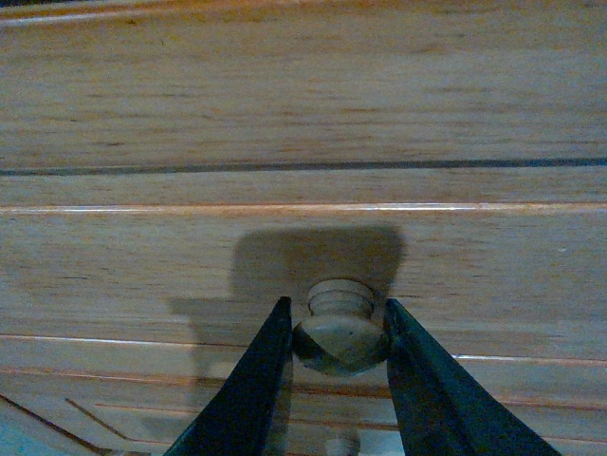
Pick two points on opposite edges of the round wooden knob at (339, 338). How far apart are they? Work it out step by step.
True size ~ 2.3 cm
Edge pixels: (334, 278), (343, 375)
Apparent size = sqrt((343 - 334)**2 + (375 - 278)**2) = 97 px
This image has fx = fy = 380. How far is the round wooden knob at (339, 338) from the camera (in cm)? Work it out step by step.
Depth = focal length * true size / apparent size = 380 * 2.3 / 97 = 9.0 cm
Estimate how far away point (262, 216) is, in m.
0.083
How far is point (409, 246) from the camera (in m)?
0.086
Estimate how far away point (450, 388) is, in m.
0.068
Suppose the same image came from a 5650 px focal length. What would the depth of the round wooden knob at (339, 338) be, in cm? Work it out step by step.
Depth = focal length * true size / apparent size = 5650 * 2.3 / 97 = 134.0 cm
